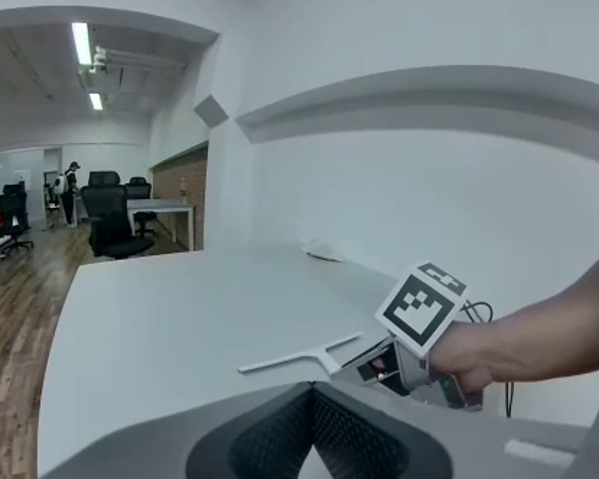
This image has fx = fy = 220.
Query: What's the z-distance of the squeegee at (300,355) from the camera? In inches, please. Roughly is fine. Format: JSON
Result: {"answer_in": 13}
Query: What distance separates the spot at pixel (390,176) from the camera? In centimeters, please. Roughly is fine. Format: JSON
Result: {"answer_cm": 83}
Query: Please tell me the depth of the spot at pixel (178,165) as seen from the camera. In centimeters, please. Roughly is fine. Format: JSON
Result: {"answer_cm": 325}
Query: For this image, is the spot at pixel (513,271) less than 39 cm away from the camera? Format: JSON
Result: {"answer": false}
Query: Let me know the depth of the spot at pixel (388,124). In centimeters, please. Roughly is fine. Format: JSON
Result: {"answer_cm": 81}
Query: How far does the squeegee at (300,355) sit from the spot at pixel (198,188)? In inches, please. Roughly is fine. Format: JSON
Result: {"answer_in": 105}
